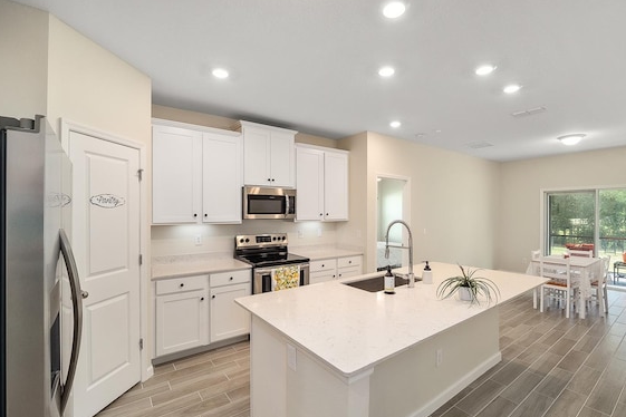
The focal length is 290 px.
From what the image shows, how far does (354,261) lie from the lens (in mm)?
4293

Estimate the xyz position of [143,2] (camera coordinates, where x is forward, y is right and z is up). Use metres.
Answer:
(1.80, -0.99, 1.20)

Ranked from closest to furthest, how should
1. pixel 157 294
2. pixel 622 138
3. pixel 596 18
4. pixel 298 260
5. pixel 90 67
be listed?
1. pixel 596 18
2. pixel 90 67
3. pixel 157 294
4. pixel 298 260
5. pixel 622 138

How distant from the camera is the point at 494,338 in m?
2.75

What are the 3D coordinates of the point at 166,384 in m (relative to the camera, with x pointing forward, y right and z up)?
(2.57, -1.26, -1.53)

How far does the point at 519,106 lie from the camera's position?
10.8 ft

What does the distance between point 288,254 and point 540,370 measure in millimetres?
2978

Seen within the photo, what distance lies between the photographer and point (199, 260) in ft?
11.7

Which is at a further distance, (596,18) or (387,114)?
(387,114)

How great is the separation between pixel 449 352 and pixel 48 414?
236cm

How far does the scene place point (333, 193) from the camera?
4.44 meters

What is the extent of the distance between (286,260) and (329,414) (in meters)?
2.34

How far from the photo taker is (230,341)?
130 inches

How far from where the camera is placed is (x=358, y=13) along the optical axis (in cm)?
184

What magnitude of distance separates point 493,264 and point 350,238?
175 inches

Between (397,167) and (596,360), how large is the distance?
329 centimetres

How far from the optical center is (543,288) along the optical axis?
13.9 feet

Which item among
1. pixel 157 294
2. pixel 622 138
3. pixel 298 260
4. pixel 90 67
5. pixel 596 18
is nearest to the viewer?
pixel 596 18

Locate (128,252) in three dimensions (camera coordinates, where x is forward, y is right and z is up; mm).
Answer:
(2498, -1519, -370)

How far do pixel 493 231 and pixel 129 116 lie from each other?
7303 millimetres

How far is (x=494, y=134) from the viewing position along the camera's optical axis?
4463mm

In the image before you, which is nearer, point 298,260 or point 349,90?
point 349,90
